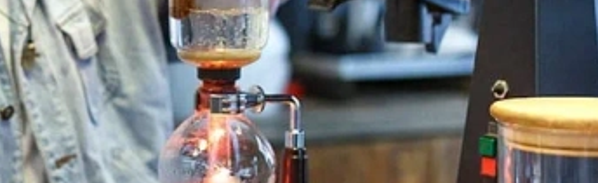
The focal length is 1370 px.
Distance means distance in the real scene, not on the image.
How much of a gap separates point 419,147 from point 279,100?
2054 millimetres

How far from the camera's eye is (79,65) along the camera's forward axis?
1.66m

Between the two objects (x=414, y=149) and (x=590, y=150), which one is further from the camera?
(x=414, y=149)

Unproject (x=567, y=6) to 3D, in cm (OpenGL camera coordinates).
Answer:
(24, 8, -126)

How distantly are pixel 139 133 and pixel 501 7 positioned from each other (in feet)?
1.97

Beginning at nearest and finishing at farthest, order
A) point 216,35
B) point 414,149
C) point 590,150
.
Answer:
point 590,150, point 216,35, point 414,149

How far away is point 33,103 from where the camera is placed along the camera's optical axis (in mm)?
1595

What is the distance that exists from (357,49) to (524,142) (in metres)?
2.65

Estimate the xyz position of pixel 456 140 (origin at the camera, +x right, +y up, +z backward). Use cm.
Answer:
(37, -12, -331)

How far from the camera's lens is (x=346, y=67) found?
3.49m

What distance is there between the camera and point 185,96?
2.29 metres

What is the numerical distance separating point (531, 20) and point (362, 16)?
2372 millimetres

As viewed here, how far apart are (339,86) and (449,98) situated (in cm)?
30

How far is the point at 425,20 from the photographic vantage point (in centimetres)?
156

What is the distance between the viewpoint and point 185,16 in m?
1.23

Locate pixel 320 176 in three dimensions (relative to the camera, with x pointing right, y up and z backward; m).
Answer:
(0.05, -0.19, -3.08)

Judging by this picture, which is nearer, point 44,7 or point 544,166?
point 544,166

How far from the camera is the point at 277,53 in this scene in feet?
10.5

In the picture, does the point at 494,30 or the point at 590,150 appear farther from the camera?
the point at 494,30

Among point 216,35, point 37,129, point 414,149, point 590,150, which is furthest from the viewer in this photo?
point 414,149

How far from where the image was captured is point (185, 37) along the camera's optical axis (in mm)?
1230

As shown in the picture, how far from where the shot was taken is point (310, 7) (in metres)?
1.56

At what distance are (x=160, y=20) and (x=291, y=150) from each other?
1.91 ft
